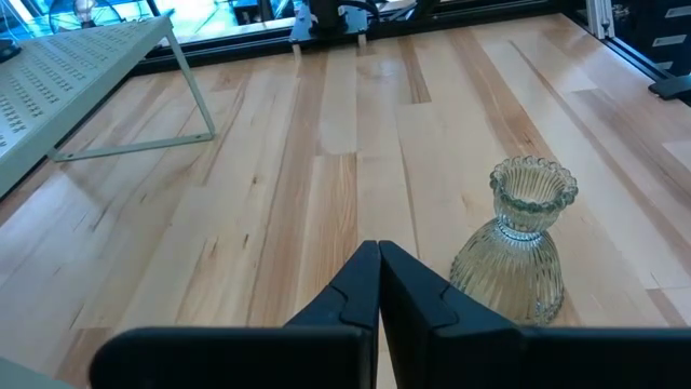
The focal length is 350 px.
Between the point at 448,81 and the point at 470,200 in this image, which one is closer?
the point at 470,200

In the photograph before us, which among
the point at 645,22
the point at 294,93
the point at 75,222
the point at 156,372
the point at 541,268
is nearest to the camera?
the point at 156,372

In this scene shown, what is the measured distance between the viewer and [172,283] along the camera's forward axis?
11.21 inches

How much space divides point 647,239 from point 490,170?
4.91 inches

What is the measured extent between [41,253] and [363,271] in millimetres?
395

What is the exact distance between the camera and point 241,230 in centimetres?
31.7

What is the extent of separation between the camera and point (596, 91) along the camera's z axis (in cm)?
38.8

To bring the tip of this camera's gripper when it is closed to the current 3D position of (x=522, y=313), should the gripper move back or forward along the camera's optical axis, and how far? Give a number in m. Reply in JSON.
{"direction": "forward", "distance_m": 0.095}

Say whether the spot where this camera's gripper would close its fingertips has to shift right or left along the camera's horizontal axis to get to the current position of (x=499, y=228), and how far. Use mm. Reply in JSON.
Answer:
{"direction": "right", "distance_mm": 76}

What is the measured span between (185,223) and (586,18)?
61.3 cm

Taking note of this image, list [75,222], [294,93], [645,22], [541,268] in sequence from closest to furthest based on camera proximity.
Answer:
[541,268], [75,222], [294,93], [645,22]

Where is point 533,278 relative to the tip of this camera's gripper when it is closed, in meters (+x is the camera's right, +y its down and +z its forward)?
(0.095, 0.026, 0.086)

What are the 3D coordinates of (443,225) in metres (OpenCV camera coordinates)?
(0.078, 0.022, 0.286)

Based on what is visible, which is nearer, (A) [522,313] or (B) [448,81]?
(A) [522,313]

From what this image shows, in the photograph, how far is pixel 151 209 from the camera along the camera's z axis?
0.36m

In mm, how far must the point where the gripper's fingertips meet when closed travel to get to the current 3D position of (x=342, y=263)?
169

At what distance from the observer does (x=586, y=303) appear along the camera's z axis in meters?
0.22

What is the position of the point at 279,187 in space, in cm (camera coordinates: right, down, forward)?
(-6.9, -1.1, 35.2)

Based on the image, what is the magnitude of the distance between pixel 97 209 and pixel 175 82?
0.30 meters

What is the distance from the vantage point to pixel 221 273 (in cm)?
28.4

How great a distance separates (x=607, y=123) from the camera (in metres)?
0.34

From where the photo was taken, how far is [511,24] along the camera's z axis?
1.823 ft

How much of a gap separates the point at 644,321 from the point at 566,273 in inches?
1.85

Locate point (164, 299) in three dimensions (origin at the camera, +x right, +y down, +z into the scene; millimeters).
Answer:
(-145, 80, 275)

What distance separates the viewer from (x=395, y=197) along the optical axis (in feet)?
1.04

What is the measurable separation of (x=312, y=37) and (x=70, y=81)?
400 mm

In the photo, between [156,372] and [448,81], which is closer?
[156,372]
